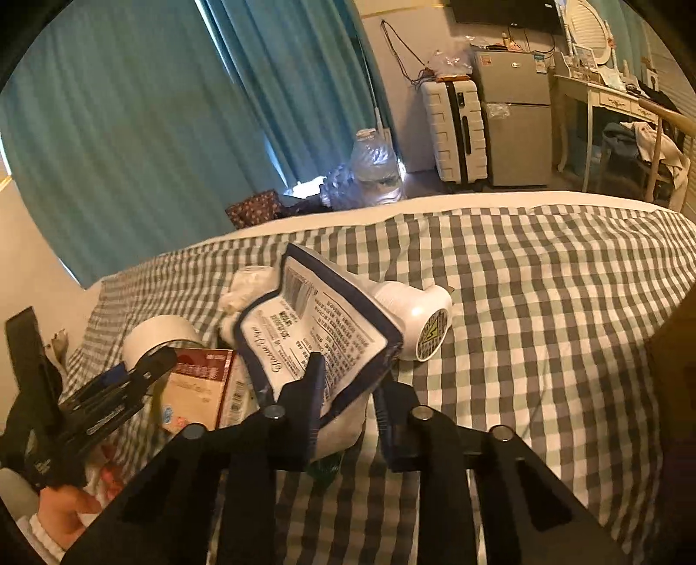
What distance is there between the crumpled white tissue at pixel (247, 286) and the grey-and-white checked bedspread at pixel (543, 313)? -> My estimate is 23.7 centimeters.
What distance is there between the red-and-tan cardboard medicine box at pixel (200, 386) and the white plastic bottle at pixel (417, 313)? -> My estimate is 15.9 centimeters.
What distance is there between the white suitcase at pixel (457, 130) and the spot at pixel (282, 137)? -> My estimate is 124.4 centimeters.
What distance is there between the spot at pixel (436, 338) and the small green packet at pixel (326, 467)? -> My estimate is 10.5 centimeters.
